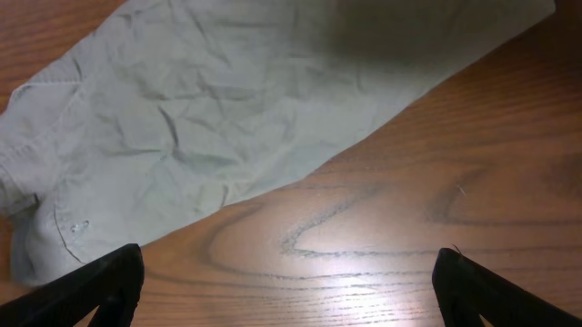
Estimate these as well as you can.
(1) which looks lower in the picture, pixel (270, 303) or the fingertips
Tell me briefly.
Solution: In the picture, pixel (270, 303) appears lower than the fingertips.
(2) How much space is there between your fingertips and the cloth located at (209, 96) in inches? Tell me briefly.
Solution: 9.3 in in a straight line.
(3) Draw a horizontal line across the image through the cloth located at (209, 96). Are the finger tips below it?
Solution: Yes.
